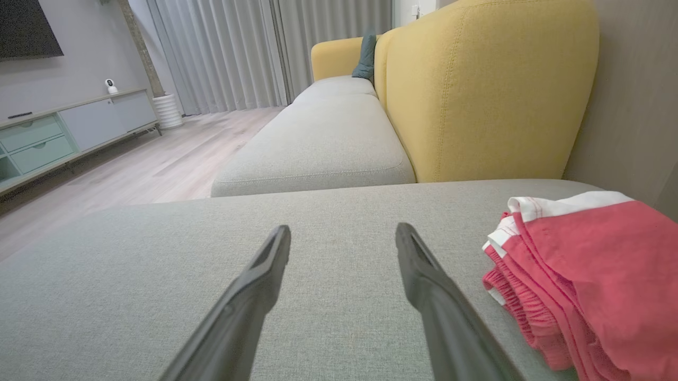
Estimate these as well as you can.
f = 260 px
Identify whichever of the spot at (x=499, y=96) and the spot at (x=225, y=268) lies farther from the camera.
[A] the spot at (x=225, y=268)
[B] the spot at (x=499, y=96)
B
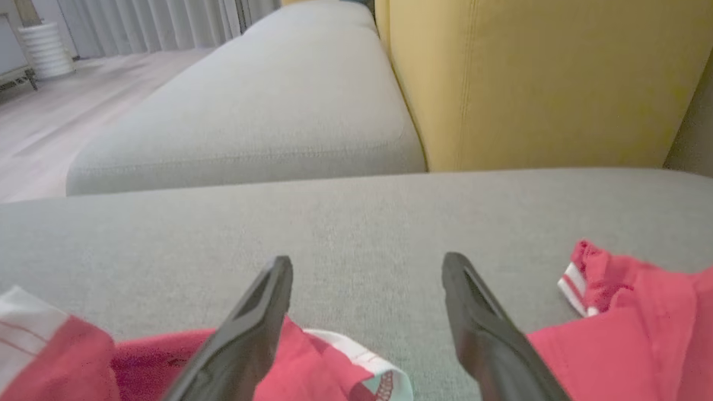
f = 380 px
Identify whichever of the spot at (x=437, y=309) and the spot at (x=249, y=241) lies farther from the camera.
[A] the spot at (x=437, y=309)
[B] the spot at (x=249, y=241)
B
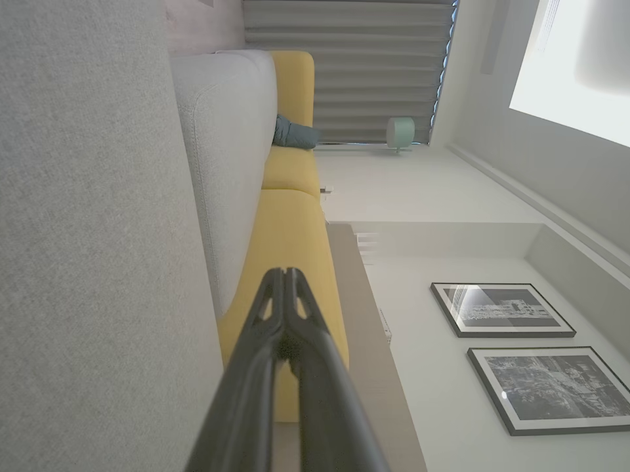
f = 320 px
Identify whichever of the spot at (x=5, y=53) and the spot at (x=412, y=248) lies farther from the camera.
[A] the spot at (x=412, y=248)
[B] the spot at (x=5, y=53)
A
